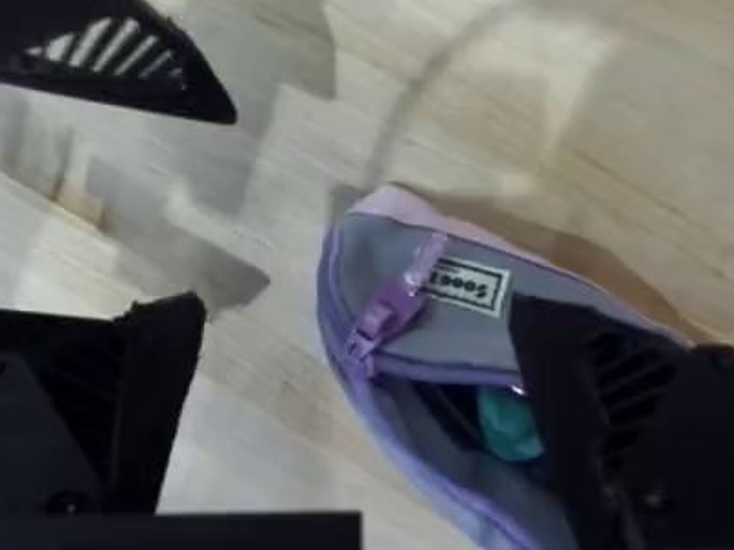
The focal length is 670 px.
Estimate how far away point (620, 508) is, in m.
0.11
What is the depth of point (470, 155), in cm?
31.0
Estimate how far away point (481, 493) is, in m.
0.25
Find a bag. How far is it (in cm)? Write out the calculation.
Position in the image: (424, 276)
Endpoints: (419, 487), (535, 257)
Apparent span = √((535 − 419)² + (487 − 257)²) = 258 px
Physical span ≈ 10.3 cm
Distance from the camera = focal length × physical span ÷ apparent span = 670 × 10.3 ÷ 258 = 26.7 cm
